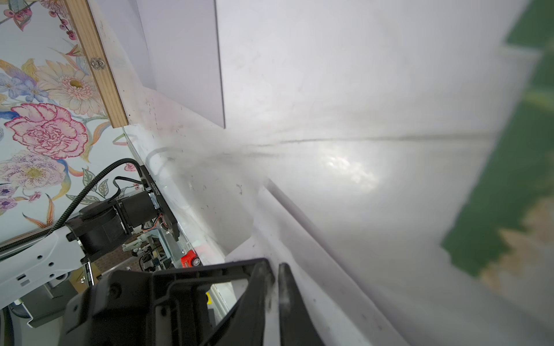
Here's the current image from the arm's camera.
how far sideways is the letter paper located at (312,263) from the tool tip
right by 0.020 m

